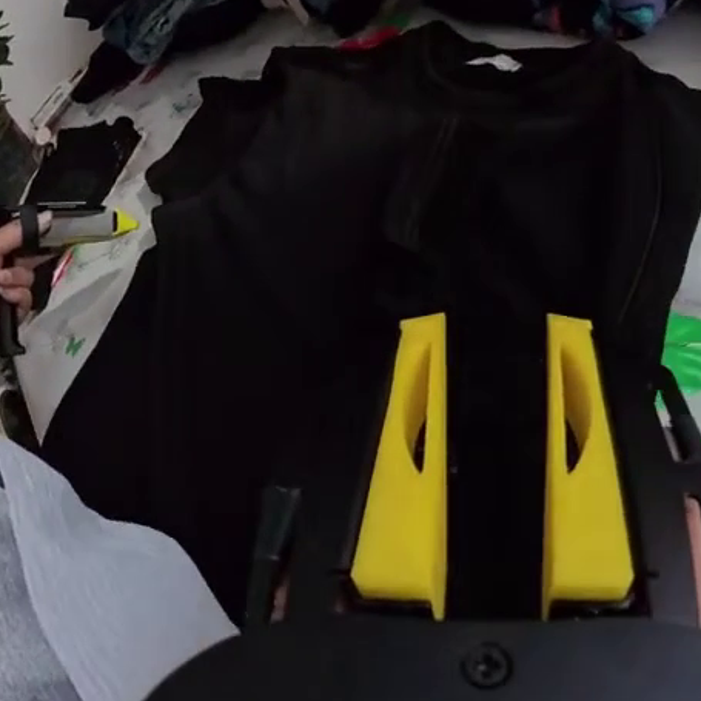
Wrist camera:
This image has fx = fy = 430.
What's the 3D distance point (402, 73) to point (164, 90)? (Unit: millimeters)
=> 577 millimeters.
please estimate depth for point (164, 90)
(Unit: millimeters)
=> 707 millimeters.
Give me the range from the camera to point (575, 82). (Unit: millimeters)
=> 269 millimeters.
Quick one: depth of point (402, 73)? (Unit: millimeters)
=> 360 millimeters.
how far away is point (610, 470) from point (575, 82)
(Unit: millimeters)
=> 334 millimeters.
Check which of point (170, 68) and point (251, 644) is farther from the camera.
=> Point (170, 68).
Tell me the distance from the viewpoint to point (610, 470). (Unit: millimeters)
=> 66 millimeters.
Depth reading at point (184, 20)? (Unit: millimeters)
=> 619 millimeters.
